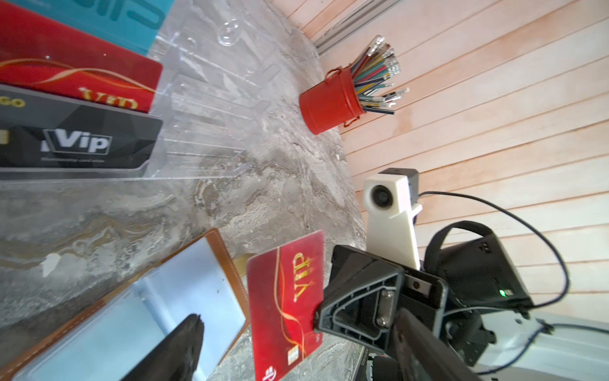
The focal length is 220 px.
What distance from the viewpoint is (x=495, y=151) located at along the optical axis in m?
0.575

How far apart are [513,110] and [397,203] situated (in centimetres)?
59.1

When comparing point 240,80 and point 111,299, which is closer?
point 111,299

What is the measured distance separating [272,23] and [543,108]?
24.79 inches

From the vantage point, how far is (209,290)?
197 mm

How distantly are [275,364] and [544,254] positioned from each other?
0.752 m

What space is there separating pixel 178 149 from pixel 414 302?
25.1 cm

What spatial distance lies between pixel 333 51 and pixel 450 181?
1.666 feet

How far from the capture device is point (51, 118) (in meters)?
0.116

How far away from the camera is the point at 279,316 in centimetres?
12.4

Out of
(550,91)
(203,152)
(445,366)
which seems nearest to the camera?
(445,366)

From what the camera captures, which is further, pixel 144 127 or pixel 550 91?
pixel 550 91

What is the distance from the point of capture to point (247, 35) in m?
0.369

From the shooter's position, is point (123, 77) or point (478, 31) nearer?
point (123, 77)

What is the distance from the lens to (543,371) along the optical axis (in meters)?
0.237

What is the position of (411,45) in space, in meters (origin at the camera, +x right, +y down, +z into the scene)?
(0.290, -0.368, 0.621)

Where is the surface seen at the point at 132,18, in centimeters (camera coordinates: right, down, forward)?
(-10.5, -9.8, 13.4)

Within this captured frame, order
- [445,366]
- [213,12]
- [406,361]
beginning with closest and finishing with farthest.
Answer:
1. [445,366]
2. [406,361]
3. [213,12]

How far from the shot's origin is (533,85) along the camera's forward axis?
52.8 centimetres

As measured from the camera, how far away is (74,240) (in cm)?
13.8

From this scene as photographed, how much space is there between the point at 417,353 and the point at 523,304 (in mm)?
207

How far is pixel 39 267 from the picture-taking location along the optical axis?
12.3 cm

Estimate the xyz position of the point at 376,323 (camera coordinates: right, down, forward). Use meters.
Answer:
(0.059, 0.102, 0.179)
